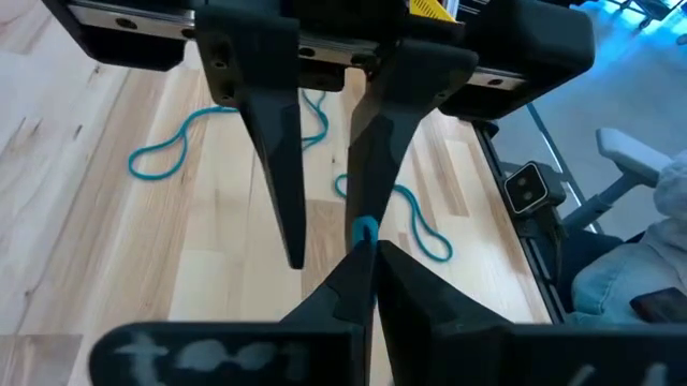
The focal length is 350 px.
### Looking at this photo, what's the depth of the spot at pixel [189, 94]?
336 mm

### distance from camera to the spot at pixel [302, 317]?
61 mm

### The spot at pixel [101, 164] and the spot at pixel [561, 130]: which one is nearer to the camera?
the spot at pixel [101, 164]

